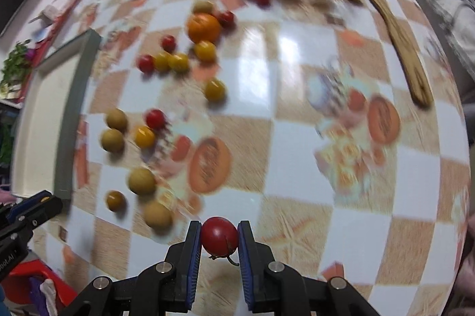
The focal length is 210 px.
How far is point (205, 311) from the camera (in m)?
0.173
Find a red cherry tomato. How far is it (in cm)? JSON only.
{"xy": [220, 239], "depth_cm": 10.5}
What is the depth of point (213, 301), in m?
0.173
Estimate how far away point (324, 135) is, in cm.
16.3
